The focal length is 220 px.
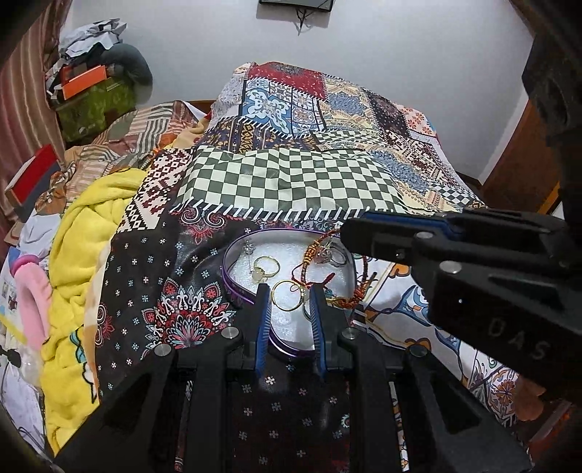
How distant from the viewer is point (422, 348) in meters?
0.07

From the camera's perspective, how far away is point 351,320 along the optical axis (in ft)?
0.55

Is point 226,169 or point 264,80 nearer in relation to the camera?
point 226,169

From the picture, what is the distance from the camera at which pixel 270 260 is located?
0.17 metres

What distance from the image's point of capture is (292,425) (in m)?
0.10

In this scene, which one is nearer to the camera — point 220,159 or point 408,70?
point 220,159

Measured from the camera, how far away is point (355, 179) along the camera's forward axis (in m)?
0.25

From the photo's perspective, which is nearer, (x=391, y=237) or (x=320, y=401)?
(x=391, y=237)

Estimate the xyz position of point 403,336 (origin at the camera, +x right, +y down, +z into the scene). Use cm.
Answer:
(9.4, 8.6, 15.8)

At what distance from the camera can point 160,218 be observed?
0.19 meters

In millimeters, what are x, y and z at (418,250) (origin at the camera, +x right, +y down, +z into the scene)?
(43, 5, 67)

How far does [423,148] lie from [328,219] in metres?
0.58

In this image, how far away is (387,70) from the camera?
106.3 centimetres

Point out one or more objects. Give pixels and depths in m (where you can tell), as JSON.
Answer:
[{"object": "gold ring", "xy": [287, 295]}, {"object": "heart-shaped tin", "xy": [233, 277], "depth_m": 0.150}, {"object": "red thread bracelet", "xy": [309, 269]}]

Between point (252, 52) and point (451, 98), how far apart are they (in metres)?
1.45

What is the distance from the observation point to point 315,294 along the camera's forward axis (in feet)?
0.37

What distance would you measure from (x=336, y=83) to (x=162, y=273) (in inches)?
29.34

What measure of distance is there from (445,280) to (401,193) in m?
0.24
